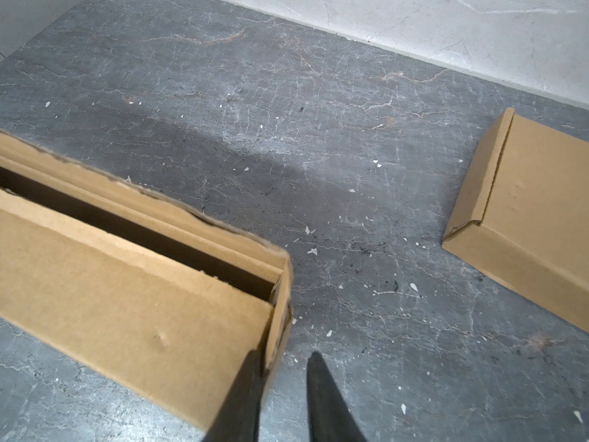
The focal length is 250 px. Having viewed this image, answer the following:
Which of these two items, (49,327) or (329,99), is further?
(329,99)

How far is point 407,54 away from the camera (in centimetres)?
41.2

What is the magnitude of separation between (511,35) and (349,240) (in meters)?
0.377

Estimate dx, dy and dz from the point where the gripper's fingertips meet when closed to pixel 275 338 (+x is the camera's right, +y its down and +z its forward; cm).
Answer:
(-0.2, -0.8, 0.0)

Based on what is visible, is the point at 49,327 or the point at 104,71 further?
the point at 104,71

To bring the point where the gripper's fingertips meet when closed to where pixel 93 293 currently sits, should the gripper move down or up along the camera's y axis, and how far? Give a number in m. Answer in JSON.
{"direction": "up", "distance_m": 0.020}

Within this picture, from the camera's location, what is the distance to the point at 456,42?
1.321 ft

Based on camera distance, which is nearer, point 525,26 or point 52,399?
point 52,399

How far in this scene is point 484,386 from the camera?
236 millimetres

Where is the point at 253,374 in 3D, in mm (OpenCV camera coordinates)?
(-13, 46, 78)

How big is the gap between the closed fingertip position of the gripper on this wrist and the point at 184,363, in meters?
0.039

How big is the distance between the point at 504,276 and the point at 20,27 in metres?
0.873

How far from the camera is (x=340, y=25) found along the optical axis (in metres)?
0.443

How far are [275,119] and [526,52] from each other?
0.380 m

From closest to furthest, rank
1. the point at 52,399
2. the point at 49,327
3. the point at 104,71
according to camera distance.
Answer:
the point at 49,327
the point at 52,399
the point at 104,71

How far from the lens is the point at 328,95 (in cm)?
37.4

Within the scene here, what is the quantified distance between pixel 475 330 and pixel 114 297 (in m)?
0.306

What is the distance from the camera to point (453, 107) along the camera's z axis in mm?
369

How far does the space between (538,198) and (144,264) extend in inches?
13.35

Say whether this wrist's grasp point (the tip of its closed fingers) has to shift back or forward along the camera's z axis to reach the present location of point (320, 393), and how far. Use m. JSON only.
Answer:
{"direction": "back", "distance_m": 0.024}

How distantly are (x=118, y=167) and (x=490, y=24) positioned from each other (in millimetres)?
554

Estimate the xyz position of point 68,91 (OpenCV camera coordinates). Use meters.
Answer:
(-0.354, -0.190, 0.373)

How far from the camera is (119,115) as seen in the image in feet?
1.163

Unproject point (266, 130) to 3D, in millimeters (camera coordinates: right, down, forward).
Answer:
(-41, -119, 347)

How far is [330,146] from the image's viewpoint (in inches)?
13.31

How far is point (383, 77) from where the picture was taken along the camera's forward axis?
390 millimetres

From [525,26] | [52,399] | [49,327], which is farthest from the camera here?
[525,26]
